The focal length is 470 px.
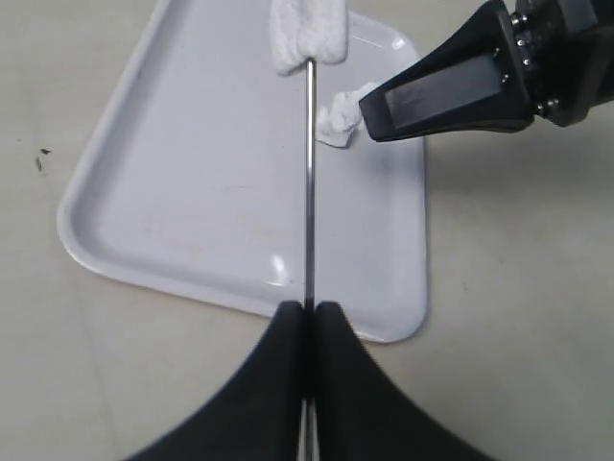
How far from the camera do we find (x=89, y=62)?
267 millimetres

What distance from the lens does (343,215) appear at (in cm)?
28.3

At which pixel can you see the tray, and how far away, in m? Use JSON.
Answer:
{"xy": [191, 191], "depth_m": 0.256}

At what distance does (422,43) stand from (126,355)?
0.338 m

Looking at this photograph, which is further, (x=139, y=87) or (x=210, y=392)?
(x=139, y=87)

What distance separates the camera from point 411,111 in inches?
8.78

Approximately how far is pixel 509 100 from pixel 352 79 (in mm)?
162

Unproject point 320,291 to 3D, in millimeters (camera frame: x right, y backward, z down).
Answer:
(8, -254, 44)

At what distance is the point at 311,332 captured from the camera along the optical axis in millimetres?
100

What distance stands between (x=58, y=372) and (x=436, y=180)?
0.247 m

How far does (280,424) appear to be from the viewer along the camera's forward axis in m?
0.067

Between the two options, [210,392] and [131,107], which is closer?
[210,392]

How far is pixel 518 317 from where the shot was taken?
11.23 inches

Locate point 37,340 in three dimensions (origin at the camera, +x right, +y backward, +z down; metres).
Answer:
(-0.112, -0.199, 0.055)

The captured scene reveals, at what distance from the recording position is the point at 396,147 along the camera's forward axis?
1.077ft

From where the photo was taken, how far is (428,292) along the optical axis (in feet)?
0.899

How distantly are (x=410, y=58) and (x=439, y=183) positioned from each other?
4.66 inches

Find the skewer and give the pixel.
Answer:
(310, 191)

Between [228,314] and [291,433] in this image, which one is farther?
[228,314]
